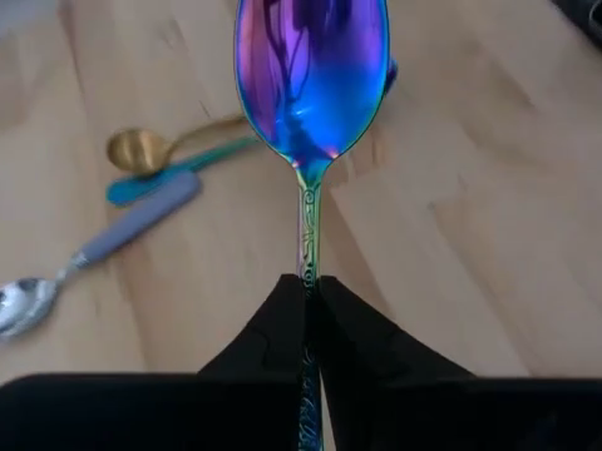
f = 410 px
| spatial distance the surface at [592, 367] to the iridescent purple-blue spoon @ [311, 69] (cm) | 19.8 |
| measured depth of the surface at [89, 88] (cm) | 31.3 |
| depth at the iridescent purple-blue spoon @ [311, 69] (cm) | 10.8 |
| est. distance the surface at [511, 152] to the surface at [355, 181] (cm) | 9.3 |
